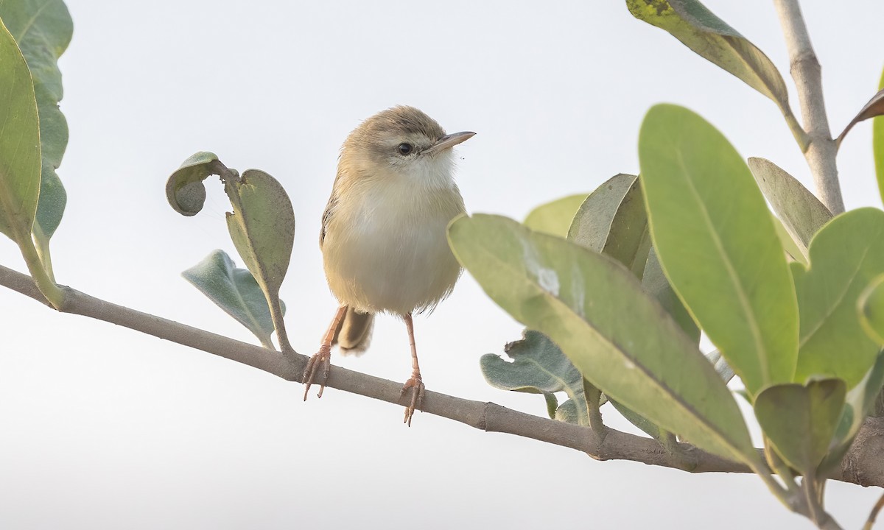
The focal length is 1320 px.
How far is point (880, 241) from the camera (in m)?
0.303
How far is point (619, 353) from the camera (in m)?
0.294
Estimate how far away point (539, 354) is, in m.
0.402
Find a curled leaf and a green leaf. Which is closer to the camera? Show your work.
Curled leaf: pixel (539, 375), depth ≈ 39.5 cm
Green leaf: pixel (605, 328), depth ≈ 29.3 cm
Comparison: 29.3 < 39.5
Answer: green leaf
